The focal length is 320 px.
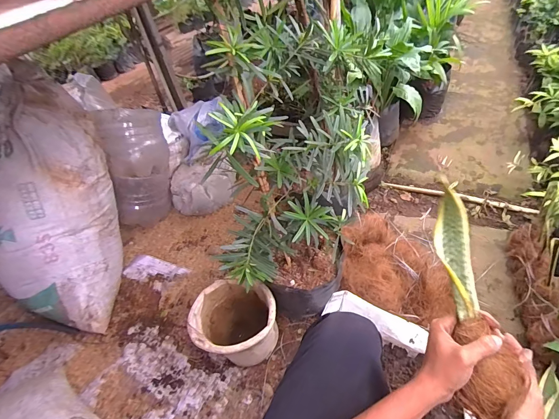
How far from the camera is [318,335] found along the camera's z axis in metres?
0.499

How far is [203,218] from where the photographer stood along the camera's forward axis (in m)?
1.353

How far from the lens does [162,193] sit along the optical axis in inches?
52.43

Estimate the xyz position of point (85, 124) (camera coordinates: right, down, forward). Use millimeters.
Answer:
(-578, -257, 1026)

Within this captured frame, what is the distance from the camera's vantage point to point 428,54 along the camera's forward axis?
4.309 ft

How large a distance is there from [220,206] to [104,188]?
0.430 m

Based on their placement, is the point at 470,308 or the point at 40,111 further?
the point at 40,111

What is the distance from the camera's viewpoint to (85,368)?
0.948 meters

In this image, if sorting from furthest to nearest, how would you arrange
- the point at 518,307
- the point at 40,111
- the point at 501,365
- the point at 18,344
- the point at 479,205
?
the point at 479,205 > the point at 18,344 > the point at 40,111 > the point at 518,307 > the point at 501,365

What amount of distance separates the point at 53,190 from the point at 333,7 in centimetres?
95.3

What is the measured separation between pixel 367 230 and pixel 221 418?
617 millimetres

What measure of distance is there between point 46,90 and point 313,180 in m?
0.763

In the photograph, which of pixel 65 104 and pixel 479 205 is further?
pixel 479 205

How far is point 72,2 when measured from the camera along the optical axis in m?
0.399

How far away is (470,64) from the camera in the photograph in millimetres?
1835

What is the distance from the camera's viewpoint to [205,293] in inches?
36.48

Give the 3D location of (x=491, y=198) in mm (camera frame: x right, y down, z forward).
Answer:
(818, -43, 1155)

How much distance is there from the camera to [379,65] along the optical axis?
1.234 meters

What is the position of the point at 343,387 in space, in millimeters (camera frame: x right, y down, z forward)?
(97, 265, 469)

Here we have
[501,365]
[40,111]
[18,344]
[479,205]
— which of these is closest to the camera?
[501,365]

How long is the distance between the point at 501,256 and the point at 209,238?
102.5 centimetres

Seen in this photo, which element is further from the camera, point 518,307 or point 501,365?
point 518,307

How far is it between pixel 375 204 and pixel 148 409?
98.7 cm
